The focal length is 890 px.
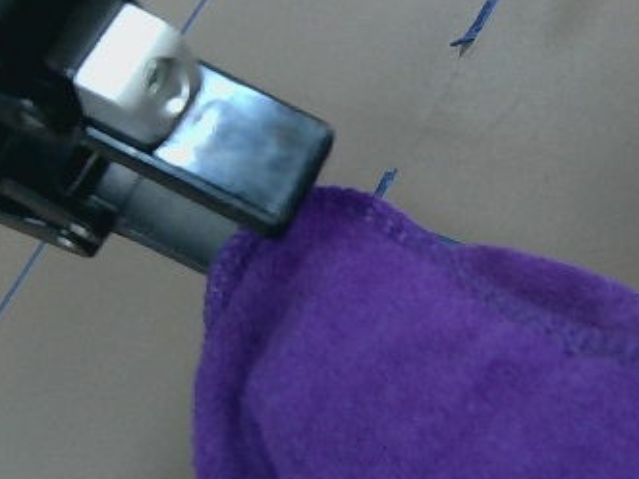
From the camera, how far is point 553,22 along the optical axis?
0.65 metres

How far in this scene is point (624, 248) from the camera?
526mm

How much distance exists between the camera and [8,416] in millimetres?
855

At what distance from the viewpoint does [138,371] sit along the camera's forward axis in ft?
2.51

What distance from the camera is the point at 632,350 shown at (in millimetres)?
163

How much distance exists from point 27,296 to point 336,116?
39.1cm

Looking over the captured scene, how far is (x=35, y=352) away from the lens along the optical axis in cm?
87.6

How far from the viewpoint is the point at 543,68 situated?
63.5 cm

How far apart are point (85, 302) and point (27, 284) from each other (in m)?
0.11

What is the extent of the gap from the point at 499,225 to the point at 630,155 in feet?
0.32

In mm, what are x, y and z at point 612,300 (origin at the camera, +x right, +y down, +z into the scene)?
(58, 12, 173)

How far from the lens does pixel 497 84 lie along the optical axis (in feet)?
2.15

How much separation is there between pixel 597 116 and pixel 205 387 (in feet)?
1.45

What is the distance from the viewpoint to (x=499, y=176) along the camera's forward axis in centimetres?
61.5

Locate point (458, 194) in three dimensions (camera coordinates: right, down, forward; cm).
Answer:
(9.9, -3.2, 63.1)

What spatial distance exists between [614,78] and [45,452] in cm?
56.3

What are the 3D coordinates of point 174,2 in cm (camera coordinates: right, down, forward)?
(-16.6, -27.2, 104.0)
